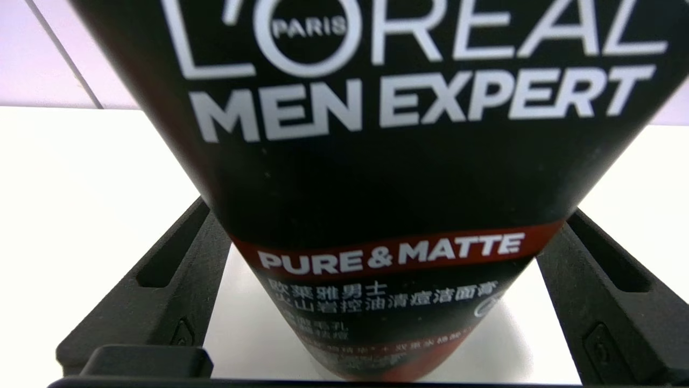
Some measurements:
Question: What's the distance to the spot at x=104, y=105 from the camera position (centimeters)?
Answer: 21.3 cm

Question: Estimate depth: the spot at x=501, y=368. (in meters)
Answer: 0.133 m

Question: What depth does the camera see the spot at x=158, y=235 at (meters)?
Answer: 0.169 m

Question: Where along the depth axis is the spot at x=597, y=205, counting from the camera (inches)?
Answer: 7.3 in

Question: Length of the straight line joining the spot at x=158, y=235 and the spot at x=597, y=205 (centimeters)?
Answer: 22.6 cm

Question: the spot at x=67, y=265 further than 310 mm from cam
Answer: nope

